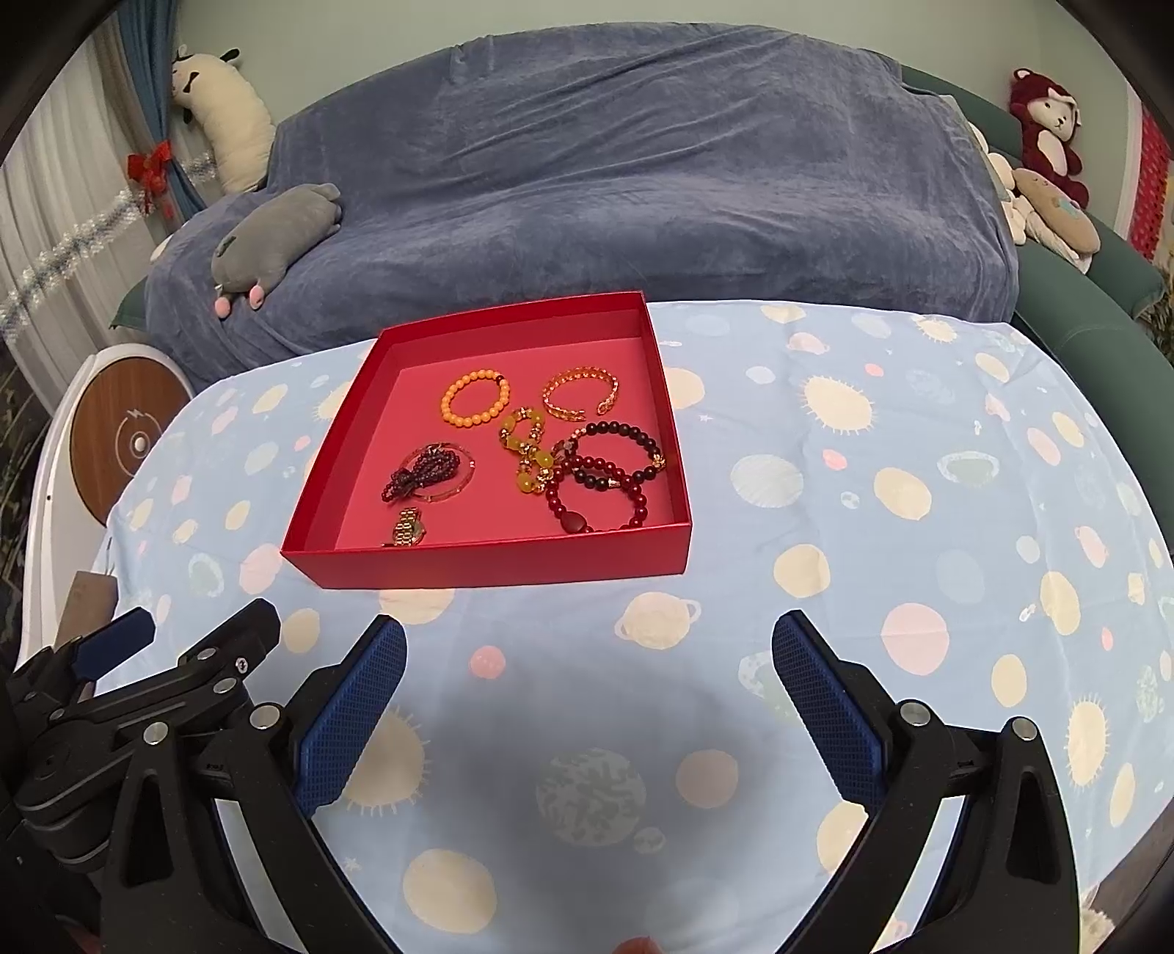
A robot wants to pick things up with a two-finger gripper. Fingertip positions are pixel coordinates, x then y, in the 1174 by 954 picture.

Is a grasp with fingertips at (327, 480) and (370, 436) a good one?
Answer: No

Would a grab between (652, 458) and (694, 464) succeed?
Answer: Yes

